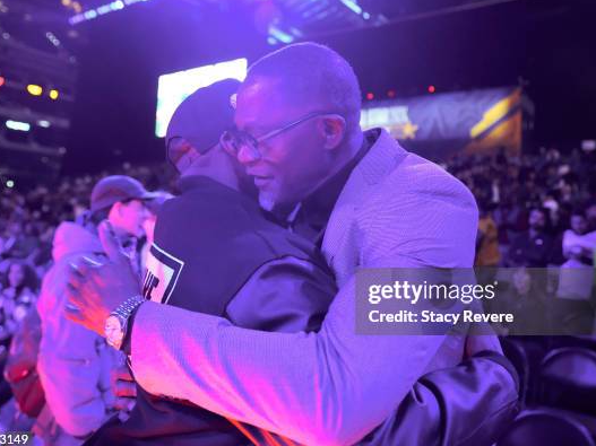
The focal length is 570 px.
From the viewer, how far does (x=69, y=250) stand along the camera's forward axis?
2.54 m

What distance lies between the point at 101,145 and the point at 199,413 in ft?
57.4

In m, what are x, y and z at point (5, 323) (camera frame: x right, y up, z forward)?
(-2.70, -0.93, 5.20)

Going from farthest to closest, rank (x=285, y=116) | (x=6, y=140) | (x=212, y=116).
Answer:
1. (x=6, y=140)
2. (x=212, y=116)
3. (x=285, y=116)

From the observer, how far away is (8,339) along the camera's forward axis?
4306mm

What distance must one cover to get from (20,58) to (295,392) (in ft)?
72.9

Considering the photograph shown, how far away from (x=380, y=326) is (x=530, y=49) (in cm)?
1518

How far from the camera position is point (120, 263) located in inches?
43.8

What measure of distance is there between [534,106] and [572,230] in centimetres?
1063

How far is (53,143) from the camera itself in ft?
90.2

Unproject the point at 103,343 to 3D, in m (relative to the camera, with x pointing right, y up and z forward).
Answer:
(-0.86, -0.53, 2.49)

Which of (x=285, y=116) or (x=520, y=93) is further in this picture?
(x=520, y=93)

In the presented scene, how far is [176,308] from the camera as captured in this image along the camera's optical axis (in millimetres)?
955

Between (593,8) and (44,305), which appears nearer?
(44,305)

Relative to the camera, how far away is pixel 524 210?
28.2 feet

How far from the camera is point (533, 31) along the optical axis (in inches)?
540

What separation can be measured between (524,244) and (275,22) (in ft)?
30.4

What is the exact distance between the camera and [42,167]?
27.5 metres

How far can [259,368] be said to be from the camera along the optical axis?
2.77 feet

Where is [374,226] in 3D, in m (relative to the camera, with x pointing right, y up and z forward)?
(0.13, -0.01, 0.96)

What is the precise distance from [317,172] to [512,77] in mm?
15403

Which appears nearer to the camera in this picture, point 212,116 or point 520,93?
point 212,116

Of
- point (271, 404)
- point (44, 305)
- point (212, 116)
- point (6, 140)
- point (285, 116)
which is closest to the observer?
point (271, 404)
